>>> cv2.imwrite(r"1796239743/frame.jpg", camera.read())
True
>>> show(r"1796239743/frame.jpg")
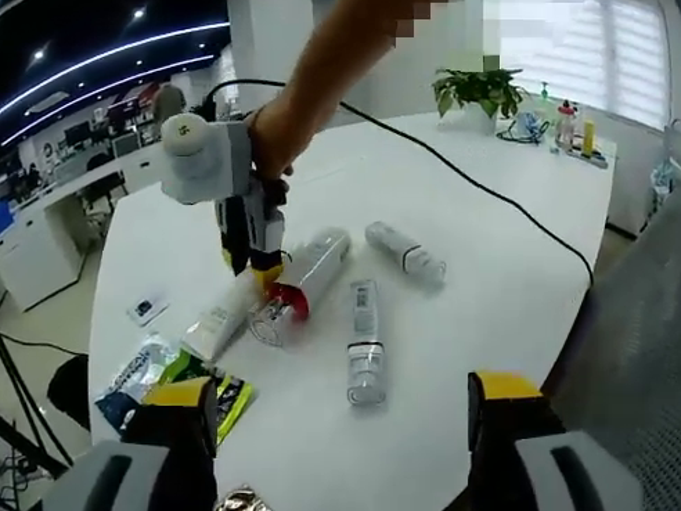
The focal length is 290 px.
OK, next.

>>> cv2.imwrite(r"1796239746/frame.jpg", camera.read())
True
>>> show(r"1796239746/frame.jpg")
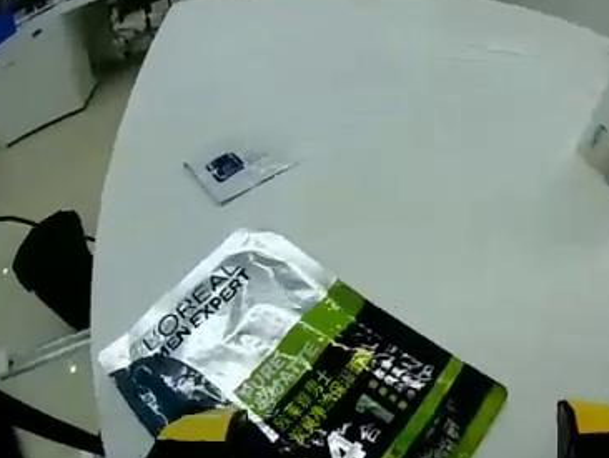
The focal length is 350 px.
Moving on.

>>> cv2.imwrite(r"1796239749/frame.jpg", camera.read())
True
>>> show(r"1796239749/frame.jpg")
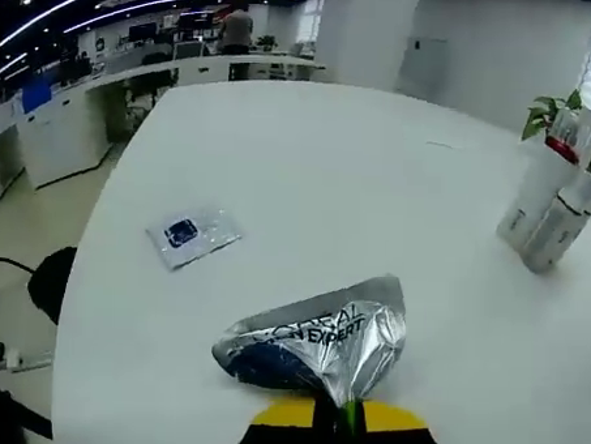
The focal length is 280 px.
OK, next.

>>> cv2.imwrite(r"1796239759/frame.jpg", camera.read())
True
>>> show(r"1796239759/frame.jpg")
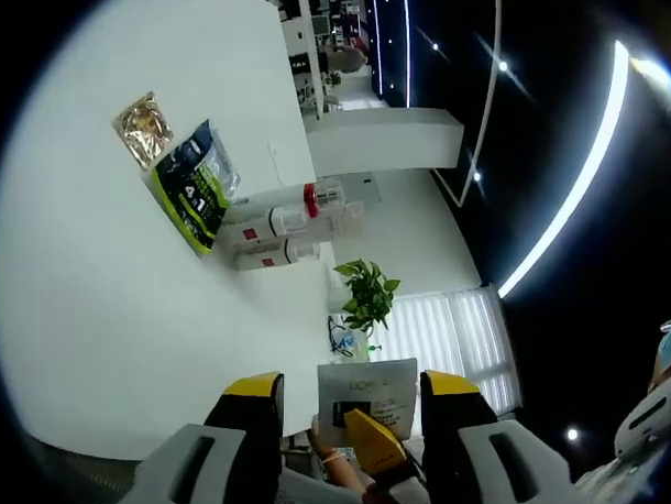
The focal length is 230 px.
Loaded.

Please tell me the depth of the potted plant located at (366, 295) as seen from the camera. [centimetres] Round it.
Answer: 111 cm
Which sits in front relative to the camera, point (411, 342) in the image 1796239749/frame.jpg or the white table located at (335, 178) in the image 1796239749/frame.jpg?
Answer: point (411, 342) in the image 1796239749/frame.jpg
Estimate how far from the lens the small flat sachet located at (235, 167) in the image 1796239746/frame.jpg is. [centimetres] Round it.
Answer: 24 cm
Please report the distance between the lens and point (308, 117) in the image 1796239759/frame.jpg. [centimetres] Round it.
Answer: 270 cm
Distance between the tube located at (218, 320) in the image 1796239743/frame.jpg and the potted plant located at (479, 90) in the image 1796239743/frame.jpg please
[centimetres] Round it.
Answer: 112 cm
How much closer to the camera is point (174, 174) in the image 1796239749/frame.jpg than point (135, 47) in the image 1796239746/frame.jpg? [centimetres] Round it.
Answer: 254 cm
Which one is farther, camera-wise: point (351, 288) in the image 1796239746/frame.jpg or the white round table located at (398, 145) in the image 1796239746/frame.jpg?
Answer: the white round table located at (398, 145) in the image 1796239746/frame.jpg
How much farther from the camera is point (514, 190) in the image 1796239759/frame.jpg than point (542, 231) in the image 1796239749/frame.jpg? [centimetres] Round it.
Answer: 186 cm
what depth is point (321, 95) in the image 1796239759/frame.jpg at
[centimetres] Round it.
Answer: 248 cm
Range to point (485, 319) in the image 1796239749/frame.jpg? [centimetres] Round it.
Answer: 15 cm
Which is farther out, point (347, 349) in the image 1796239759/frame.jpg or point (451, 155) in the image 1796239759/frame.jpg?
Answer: point (451, 155) in the image 1796239759/frame.jpg
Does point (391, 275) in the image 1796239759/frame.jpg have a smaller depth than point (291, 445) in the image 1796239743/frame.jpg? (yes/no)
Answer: no
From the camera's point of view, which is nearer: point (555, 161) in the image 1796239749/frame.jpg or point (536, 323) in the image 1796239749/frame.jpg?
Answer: point (536, 323) in the image 1796239749/frame.jpg
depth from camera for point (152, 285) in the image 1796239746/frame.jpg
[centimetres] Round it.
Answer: 18 cm
